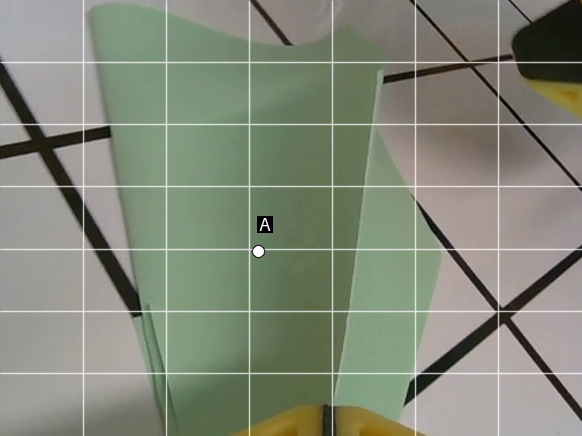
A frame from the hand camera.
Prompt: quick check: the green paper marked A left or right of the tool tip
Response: left

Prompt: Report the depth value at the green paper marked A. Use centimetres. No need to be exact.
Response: about 14 centimetres

